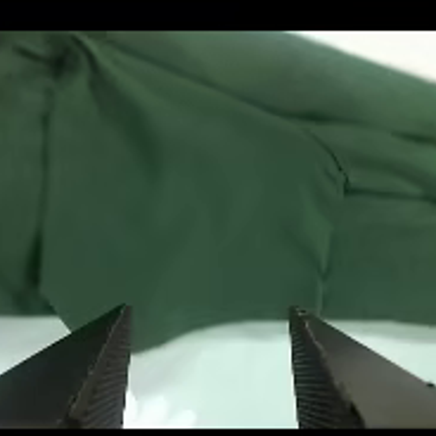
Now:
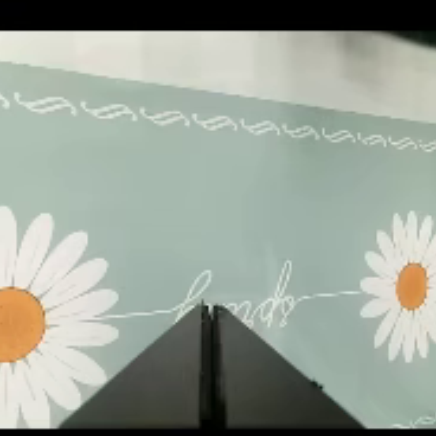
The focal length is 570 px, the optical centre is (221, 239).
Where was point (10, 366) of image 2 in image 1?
out of view
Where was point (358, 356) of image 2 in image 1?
out of view
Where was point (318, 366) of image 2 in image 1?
out of view
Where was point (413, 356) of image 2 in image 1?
out of view
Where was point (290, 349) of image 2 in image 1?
out of view
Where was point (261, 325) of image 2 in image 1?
out of view
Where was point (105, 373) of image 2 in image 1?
out of view
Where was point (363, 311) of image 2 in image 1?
out of view
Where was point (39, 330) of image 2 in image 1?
out of view
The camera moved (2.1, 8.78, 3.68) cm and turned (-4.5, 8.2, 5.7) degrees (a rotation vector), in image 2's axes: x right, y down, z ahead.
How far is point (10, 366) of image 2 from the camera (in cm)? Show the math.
In image 1: out of view, so can't triangulate
Depth by eye ≈ 28.7 cm
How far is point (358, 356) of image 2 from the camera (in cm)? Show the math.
In image 1: out of view, so can't triangulate
Depth by eye ≈ 42.4 cm
